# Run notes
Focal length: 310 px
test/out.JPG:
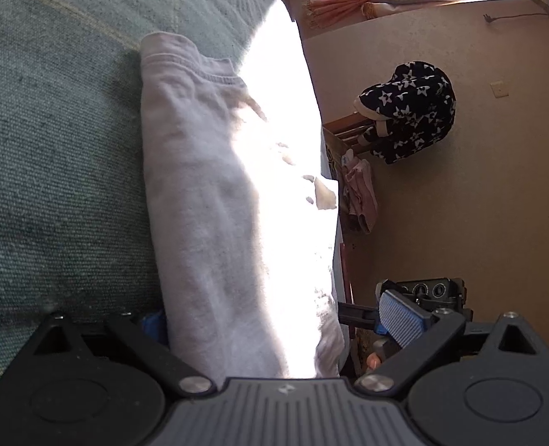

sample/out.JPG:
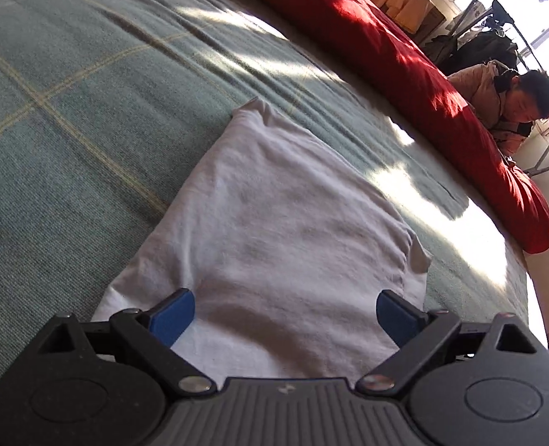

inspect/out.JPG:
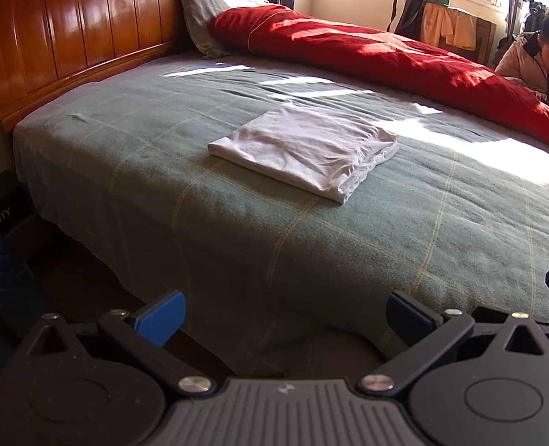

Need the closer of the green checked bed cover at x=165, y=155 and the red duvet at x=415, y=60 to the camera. green checked bed cover
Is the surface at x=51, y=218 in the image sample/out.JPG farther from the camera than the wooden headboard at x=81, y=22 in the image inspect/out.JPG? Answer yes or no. no
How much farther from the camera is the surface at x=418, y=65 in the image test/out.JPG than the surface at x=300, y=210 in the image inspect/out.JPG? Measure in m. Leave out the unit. 0.647
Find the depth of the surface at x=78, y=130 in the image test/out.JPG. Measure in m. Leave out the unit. 0.102
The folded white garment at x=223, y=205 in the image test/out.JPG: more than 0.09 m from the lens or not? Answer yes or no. yes
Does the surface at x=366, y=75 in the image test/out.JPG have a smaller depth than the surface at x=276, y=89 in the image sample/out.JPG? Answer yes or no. no
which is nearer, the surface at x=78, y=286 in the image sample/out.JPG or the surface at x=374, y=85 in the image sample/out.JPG surface at x=78, y=286 in the image sample/out.JPG
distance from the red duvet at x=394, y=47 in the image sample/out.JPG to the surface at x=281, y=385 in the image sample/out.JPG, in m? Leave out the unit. 0.719
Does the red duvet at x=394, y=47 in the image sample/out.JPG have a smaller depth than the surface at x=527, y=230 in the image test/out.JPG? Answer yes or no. yes
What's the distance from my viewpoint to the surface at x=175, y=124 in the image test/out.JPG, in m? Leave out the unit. 0.130
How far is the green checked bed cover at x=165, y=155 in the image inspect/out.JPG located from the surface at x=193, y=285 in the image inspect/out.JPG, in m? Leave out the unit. 0.188
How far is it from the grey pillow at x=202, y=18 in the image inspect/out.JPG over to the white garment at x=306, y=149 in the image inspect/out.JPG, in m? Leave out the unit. 1.059
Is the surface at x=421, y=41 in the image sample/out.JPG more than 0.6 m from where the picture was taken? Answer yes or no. yes
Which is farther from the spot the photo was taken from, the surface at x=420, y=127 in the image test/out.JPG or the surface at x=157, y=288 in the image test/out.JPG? surface at x=420, y=127 in the image test/out.JPG
